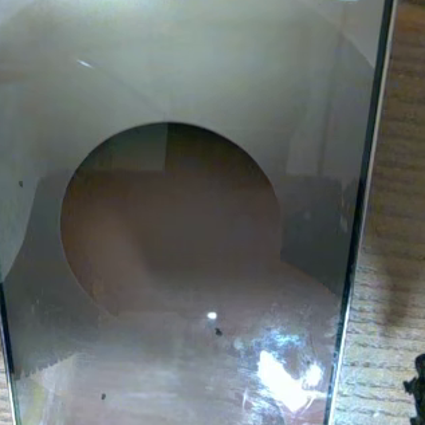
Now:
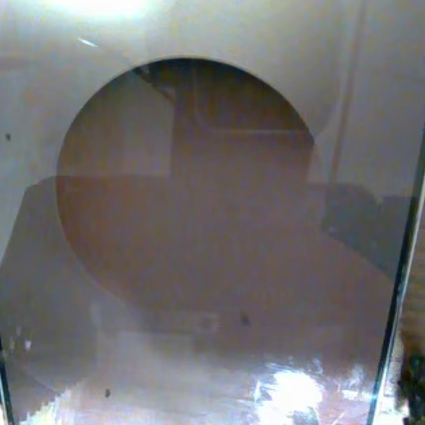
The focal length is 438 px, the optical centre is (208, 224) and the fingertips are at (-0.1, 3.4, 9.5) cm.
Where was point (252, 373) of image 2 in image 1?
[226, 377]
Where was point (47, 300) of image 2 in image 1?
[52, 297]
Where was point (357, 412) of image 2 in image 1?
[316, 408]
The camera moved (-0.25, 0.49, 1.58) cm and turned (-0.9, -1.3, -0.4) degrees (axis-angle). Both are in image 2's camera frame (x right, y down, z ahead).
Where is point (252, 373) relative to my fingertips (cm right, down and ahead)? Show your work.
In image 1: (226, 377)
Lens distortion: small
Without the rotation = (226, 377) rotated by (0.9, 1.3, 0.4) degrees = (235, 370)
Disparity in x = 235 - 252 = -17 px
Pixels from centre = 235 - 208 = 27 px
Depth = (focal length * move right - pixels from centre * move ahead) / disparity = (438 * (-0.25) - 27 * 1.58) / (-17) = (-109.5 - 42.66) / (-17) = -152.16 / (-17) = 9.0 cm
Right of the camera = (x - centre x) * depth / focal length = (252 - 208) * 9.0 / 438 = 0.9 cm
Down from the camera = (y - centre y) * depth / focal length = (373 - 224) * 9.0 / 438 = 3.1 cm
Offset = (right, down, depth) - fingertips = (0.9, 3.1, 9.0) - (-0.1, 3.4, 9.5) = (1.0, -0.3, -0.5) cm
Between the fingers? yes
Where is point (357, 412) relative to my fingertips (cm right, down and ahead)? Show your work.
In image 1: (316, 408)
Lens distortion: small
Without the rotation = (316, 408) rotated by (0.9, 1.3, 0.4) degrees = (325, 402)
Disparity in x = 325 - 357 = -32 px
Pixels from centre = 325 - 208 = 117 px
Depth = (focal length * move right - pixels from centre * move ahead) / disparity = (438 * (-0.25) - 117 * 1.58) / (-32) = (-109.5 - 184.86) / (-32) = -294.36 / (-32) = 9.2 cm
Right of the camera = (x - centre x) * depth / focal length = (357 - 208) * 9.2 / 438 = 3.1 cm
Down from the camera = (y - centre y) * depth / focal length = (412 - 224) * 9.2 / 438 = 3.9 cm
Offset = (right, down, depth) - fingertips = (3.1, 3.9, 9.2) - (-0.1, 3.4, 9.5) = (3.2, 0.5, -0.3) cm
Between the fingers? maybe
